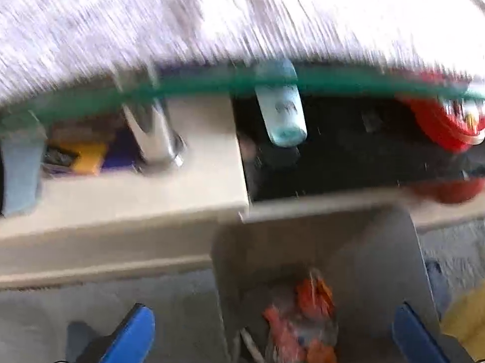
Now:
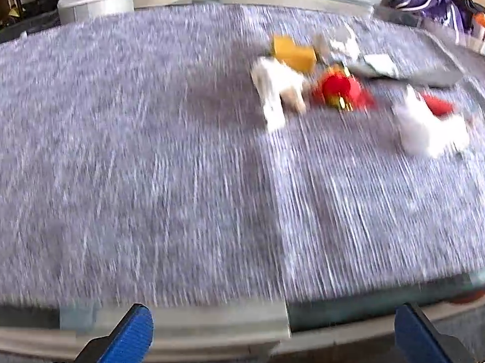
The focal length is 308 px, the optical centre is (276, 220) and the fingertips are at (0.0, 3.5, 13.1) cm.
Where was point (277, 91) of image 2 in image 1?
out of view
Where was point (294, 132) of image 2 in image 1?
out of view
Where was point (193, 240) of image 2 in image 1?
[113, 28]
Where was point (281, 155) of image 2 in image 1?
out of view
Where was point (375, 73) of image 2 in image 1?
out of view
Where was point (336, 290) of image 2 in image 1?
[267, 47]
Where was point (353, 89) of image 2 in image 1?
out of view
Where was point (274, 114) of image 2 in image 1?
out of view
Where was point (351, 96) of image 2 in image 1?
out of view
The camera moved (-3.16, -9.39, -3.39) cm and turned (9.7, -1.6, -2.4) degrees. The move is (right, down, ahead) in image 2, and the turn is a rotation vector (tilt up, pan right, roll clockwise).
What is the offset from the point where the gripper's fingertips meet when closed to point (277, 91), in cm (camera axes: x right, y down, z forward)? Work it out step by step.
Match in image 1: out of view, so can't triangulate
Depth by eye: about 22.2 cm
Right of the camera: about 0.1 cm
Down from the camera: about -9.9 cm
Offset = (right, down, depth) - fingertips = (0.1, -9.9, 22.2) - (0.0, 3.5, 13.1) = (0.1, -13.4, 9.1) cm
Is that point where the fingertips would close? no
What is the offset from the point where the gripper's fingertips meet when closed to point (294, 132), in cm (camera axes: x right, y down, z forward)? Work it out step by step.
Match in image 1: out of view, so can't triangulate
Depth by eye: about 22.8 cm
Right of the camera: about 1.4 cm
Down from the camera: about -6.7 cm
Offset = (right, down, depth) - fingertips = (1.4, -6.7, 22.8) - (0.0, 3.5, 13.1) = (1.4, -10.2, 9.7) cm
Is that point where the fingertips would close? no
